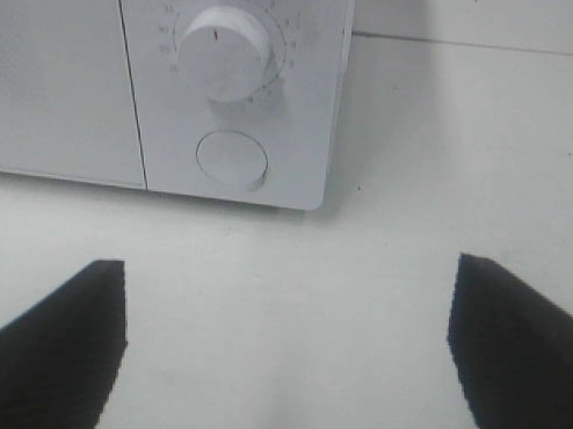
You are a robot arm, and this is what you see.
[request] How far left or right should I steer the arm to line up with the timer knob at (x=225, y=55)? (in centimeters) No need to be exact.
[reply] Estimate: 2 cm left.
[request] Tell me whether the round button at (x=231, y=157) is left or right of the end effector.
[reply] Easy: left.
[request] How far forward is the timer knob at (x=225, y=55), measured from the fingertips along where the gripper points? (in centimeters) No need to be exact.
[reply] Around 13 cm forward.
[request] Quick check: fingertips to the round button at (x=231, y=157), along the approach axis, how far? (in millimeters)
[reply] Around 163 mm to go.
